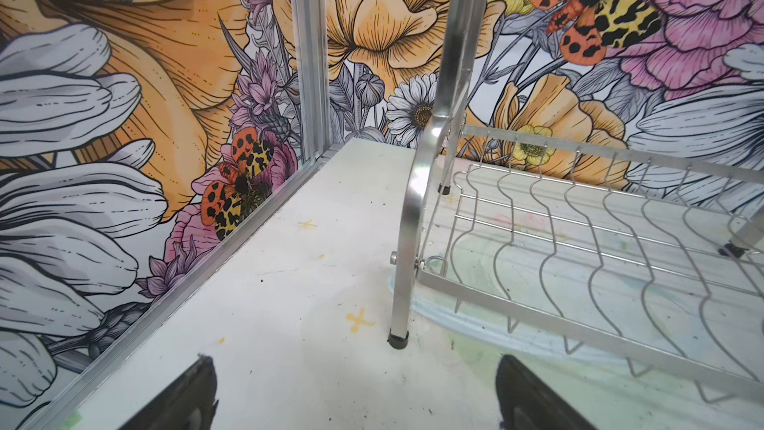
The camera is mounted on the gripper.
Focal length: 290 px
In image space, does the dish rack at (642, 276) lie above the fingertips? Yes.
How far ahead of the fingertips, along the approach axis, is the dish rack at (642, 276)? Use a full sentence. Depth-wise, along the approach, the dish rack lies in front of the fingers by 16.6 cm.
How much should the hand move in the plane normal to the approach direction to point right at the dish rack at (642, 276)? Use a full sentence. The sideways and vertical offset from the gripper's axis to the dish rack at (642, 276) is 29.2 cm to the right and 9.6 cm down.
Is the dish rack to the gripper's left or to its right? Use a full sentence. To grasp the dish rack, the jaws have to slide right.
